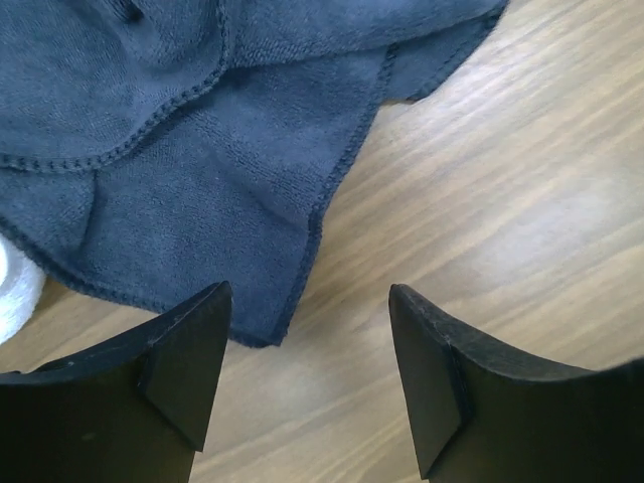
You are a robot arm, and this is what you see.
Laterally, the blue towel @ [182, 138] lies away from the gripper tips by 52 millimeters to the left.
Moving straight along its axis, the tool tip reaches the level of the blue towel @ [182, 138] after 54 millimeters.
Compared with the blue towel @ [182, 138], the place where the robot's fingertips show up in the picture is lower.
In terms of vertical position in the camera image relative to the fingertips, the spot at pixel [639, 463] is further down.
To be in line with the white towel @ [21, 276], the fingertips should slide 106 millimeters to the left.
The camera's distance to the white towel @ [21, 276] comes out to 143 millimeters.
